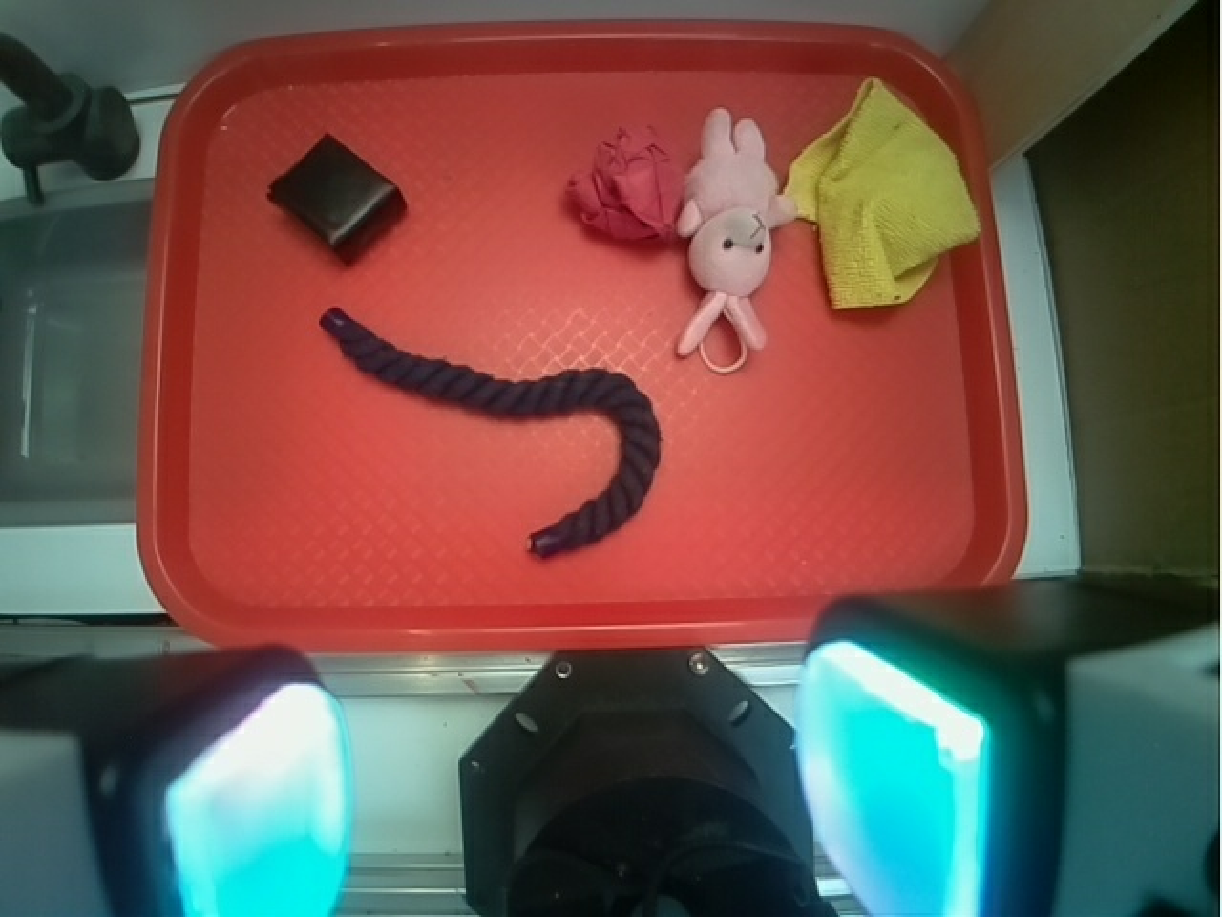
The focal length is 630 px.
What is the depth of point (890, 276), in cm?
28.2
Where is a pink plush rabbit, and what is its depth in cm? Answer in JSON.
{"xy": [732, 228], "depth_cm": 27.3}
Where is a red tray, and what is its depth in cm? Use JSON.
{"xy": [575, 604], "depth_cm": 28.6}
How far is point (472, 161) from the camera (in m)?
0.307
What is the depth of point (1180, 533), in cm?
24.6
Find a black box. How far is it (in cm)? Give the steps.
Pixel: (337, 195)
Opposite edges: (298, 162), (379, 232)
Size in the image = √((379 - 298)² + (232 - 162)²) = 107 px
Physical size ≈ 4.9 cm
Distance from the camera = focal length × physical size / size in the image = 630 × 4.9 / 107 = 28.9 cm
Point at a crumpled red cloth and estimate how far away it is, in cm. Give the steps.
Pixel: (627, 184)
Opposite edges: (567, 188), (680, 182)
Size in the image = √((680 - 567)² + (188 - 182)²) = 113 px
Physical size ≈ 5.1 cm
Distance from the camera = focal length × physical size / size in the image = 630 × 5.1 / 113 = 28.4 cm
